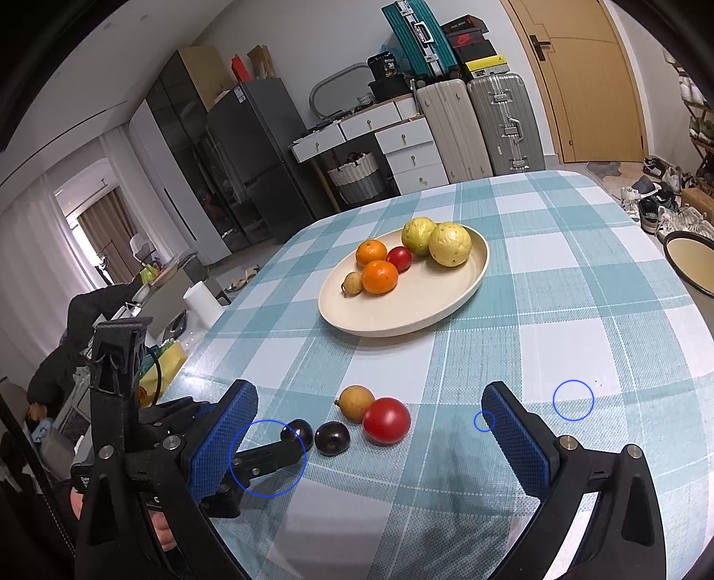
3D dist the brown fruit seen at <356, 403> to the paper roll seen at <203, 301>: 0.647 meters
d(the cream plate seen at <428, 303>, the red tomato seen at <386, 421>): 0.131 meters
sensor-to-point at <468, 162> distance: 1.503 meters
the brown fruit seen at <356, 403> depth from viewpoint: 0.178 meters
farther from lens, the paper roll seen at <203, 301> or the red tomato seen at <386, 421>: the paper roll
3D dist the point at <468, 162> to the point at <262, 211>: 1.802 meters
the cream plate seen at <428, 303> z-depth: 0.256 meters
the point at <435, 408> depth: 0.176 meters
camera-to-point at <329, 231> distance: 0.565 meters
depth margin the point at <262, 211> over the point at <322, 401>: 2.074 meters
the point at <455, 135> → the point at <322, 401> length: 1.747 meters
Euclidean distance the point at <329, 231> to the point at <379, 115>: 1.430 meters
